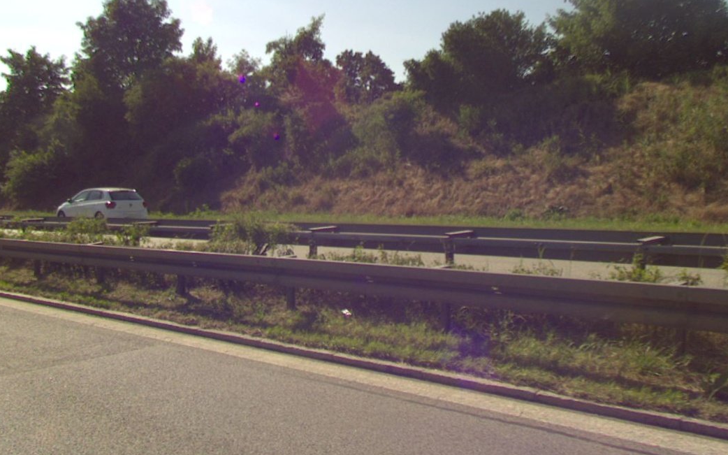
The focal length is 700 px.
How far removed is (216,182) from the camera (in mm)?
37578

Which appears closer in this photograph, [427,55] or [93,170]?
[427,55]

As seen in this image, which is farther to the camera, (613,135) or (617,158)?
(613,135)

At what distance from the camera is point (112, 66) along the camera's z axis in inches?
1930

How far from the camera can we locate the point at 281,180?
34453 mm

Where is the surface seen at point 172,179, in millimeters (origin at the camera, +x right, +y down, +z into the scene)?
(-11404, -2785, 40559)

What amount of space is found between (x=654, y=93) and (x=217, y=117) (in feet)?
79.6

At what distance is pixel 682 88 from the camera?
2770cm

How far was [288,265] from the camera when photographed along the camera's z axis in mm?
7310

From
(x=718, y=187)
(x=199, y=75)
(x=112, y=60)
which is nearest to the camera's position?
(x=718, y=187)

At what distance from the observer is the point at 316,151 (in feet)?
113

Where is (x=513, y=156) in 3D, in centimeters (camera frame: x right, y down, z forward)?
(599, -282, 2869)

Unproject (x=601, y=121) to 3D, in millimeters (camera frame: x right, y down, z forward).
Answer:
(9203, -4034, 27937)

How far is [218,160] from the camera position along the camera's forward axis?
38289 millimetres

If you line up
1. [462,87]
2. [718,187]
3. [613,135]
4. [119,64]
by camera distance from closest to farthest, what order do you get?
1. [718,187]
2. [613,135]
3. [462,87]
4. [119,64]

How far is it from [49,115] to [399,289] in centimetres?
5520

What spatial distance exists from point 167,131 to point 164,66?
10.5 metres

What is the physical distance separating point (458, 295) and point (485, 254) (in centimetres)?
185

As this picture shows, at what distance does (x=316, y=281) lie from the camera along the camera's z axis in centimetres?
707

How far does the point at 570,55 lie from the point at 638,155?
9.32 metres

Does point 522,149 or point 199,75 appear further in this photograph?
point 199,75

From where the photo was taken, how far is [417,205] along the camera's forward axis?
28.3 meters

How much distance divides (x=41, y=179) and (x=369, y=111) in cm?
2561
